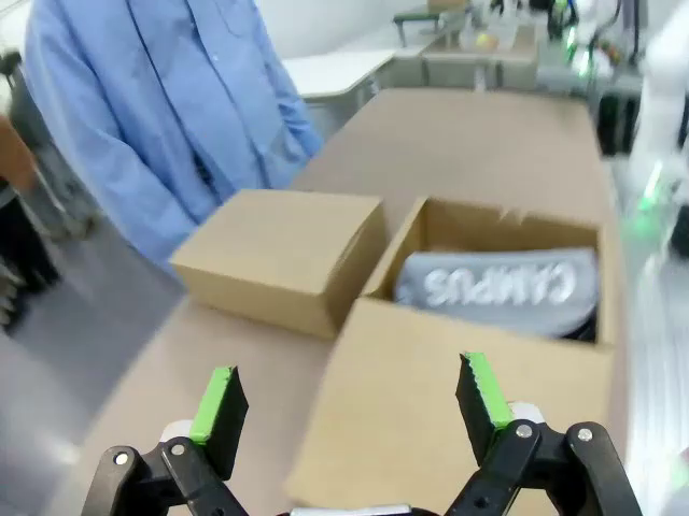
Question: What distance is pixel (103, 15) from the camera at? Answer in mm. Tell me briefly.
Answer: 414 mm or so.

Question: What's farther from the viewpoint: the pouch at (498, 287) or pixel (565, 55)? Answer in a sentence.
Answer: It would be pixel (565, 55).

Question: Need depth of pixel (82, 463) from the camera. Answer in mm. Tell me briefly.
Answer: About 371 mm.

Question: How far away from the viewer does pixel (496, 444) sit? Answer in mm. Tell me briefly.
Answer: 87 mm, roughly.

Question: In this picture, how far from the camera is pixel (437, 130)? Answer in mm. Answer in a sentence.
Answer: Its depth is about 804 mm.

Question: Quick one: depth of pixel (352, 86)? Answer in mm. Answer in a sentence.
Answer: The camera is 1280 mm from pixel (352, 86).

